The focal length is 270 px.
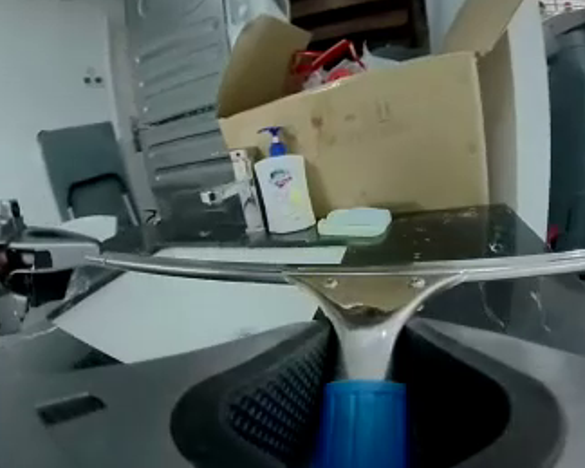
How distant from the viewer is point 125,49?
0.96m

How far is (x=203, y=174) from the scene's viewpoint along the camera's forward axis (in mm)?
1009

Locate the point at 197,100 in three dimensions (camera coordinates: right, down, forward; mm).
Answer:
(-349, -447, 892)

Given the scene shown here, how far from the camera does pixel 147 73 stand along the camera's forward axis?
920 mm

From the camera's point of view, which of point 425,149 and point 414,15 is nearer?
point 425,149

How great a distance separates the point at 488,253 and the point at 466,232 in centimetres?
8.2

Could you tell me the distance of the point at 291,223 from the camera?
0.54m

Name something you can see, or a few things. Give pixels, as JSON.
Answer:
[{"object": "squeegee", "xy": [371, 293]}]

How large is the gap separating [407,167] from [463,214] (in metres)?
0.14

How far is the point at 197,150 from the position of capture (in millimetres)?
976

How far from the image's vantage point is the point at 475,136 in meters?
0.38

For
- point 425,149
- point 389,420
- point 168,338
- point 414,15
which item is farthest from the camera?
point 414,15

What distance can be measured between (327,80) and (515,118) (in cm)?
47.0

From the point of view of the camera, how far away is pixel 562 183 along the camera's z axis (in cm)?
61.5

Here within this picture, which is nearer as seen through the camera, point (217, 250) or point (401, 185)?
point (401, 185)

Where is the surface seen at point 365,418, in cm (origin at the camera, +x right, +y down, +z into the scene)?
(2.2, 6.5, 8.6)

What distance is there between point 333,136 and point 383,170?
11.5 centimetres

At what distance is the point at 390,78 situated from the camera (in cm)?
37.8
